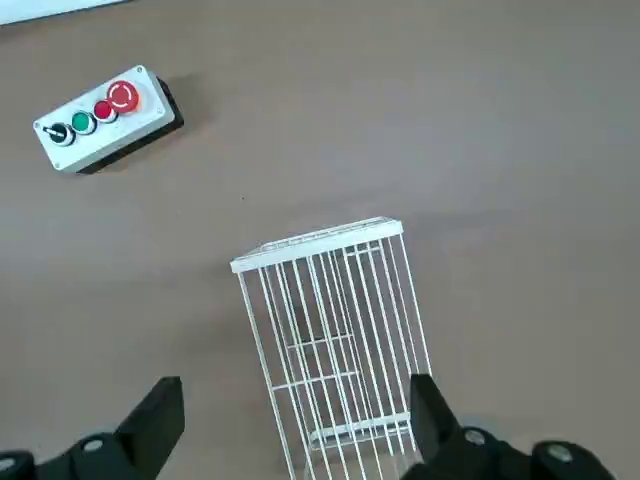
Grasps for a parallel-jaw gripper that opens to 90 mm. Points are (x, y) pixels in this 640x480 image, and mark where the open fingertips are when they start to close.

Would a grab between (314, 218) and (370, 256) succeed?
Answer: Yes

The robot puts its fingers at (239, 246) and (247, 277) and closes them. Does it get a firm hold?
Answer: No

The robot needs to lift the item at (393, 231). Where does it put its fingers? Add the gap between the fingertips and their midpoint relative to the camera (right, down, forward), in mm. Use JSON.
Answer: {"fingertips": [[313, 228], [320, 260]], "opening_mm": 35, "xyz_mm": [-5, 3, 416]}

